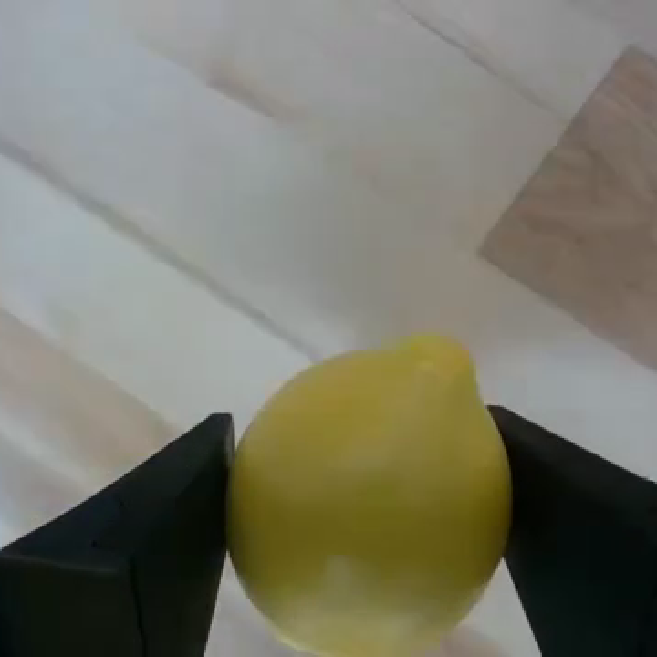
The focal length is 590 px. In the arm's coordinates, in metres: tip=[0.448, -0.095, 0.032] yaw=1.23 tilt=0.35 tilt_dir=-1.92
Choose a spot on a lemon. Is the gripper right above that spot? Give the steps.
Lemon: pixel (367, 493)
Going straight down, the gripper lands at: (354, 437)
Offset right in the image ≈ 0.009 m
Offset up in the image ≈ 0.008 m (measured in the arm's xy plane; from this camera angle, the point appears below the landing spot)
Image right, in the arm's axes = (cos(yaw), sin(yaw)) = (cos(1.23), sin(1.23)) = (0.334, 0.942)
Image up, in the arm's axes = (-sin(yaw), cos(yaw)) = (-0.942, 0.334)
Move = offset right × image right + offset up × image up = 0.009 × (0.334, 0.942) + 0.008 × (-0.942, 0.334) = (-0.005, 0.011) m
New position = tip + move = (0.448, -0.095) + (-0.005, 0.011) = (0.443, -0.084) m
Distance to move = √((-0.005)² + 0.011²) = 0.012 m
Lined up (within 0.02 m)? 0.012 < 0.02, so yes
